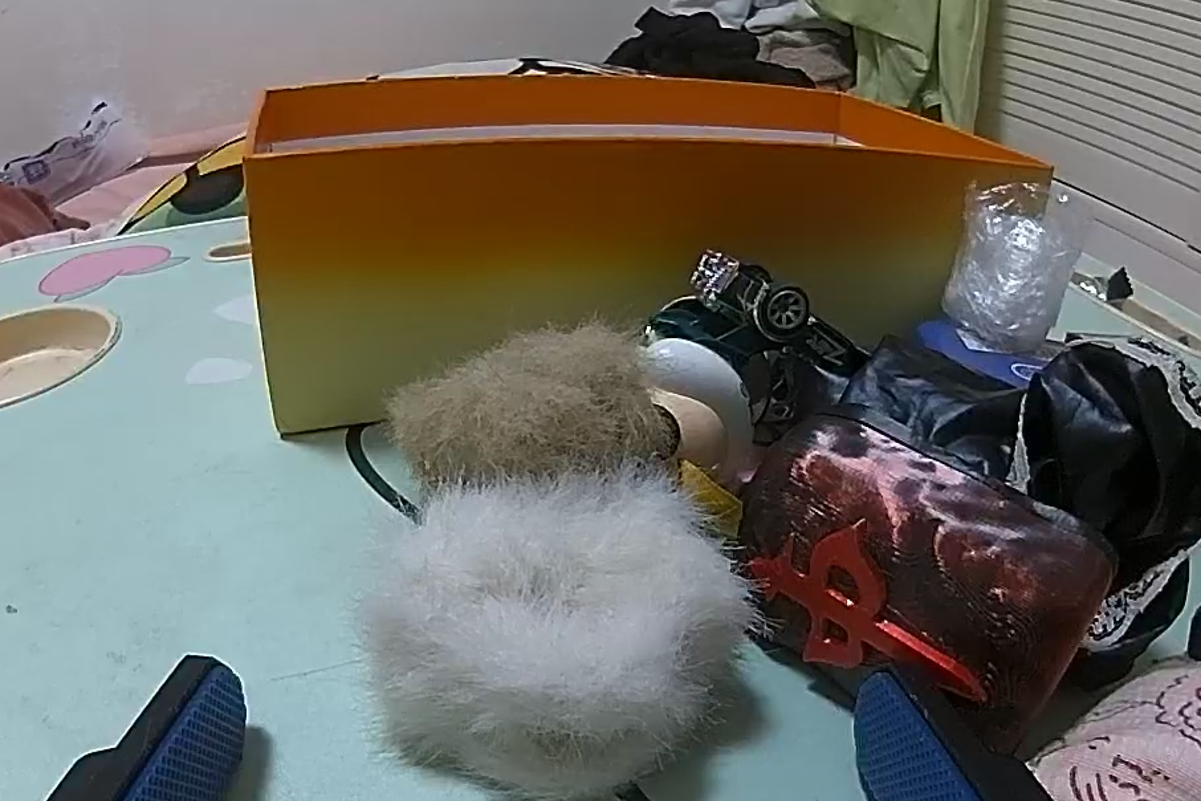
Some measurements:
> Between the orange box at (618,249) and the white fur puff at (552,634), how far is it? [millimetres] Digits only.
108
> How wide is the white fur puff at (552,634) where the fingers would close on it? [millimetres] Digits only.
53
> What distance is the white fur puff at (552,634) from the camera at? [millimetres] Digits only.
101
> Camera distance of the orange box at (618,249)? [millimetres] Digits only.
183
